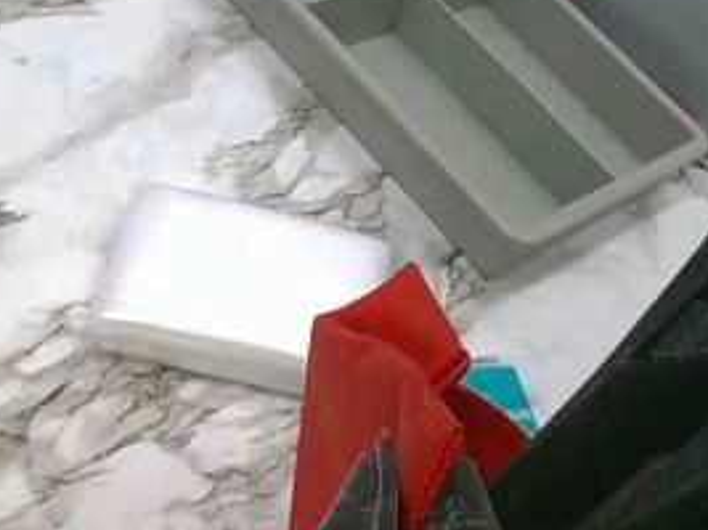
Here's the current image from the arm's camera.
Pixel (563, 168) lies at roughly 469 mm from the camera.
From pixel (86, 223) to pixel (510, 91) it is 197 mm.
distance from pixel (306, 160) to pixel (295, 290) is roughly 93 mm
